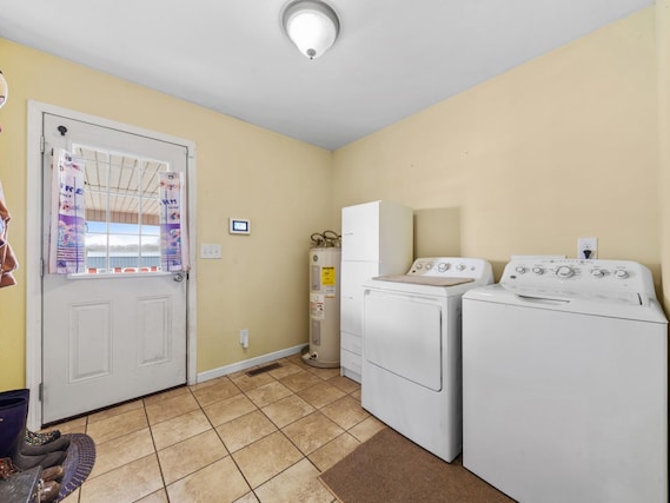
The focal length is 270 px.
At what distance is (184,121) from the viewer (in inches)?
91.5

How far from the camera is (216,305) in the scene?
249 cm

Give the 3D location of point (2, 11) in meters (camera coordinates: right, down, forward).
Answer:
(-1.75, -1.27, 1.51)

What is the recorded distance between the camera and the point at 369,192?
288 centimetres

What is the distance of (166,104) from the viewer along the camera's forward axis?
2.25 meters

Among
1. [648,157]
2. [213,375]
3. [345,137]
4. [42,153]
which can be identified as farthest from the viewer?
[345,137]

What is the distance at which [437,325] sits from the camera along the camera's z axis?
4.84ft

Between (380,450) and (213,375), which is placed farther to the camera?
(213,375)

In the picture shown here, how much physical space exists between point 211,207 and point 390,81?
1.80 meters

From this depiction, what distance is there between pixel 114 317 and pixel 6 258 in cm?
89

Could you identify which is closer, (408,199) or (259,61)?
(259,61)

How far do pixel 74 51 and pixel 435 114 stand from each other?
257 cm

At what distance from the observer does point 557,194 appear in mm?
1646

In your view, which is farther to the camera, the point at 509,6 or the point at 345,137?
the point at 345,137

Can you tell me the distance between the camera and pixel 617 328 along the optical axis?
97 centimetres

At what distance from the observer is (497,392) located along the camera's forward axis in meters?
1.26

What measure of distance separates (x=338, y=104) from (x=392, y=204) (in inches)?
38.8

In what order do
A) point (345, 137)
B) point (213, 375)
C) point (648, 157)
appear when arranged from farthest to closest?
point (345, 137)
point (213, 375)
point (648, 157)

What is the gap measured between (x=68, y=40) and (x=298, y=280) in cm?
243

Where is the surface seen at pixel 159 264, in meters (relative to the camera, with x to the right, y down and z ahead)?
(-1.39, 0.10, 2.22)

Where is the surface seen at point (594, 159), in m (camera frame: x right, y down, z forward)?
(1.52, -0.54, 1.52)

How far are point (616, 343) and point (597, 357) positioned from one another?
8cm

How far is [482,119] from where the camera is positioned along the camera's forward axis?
2001 millimetres
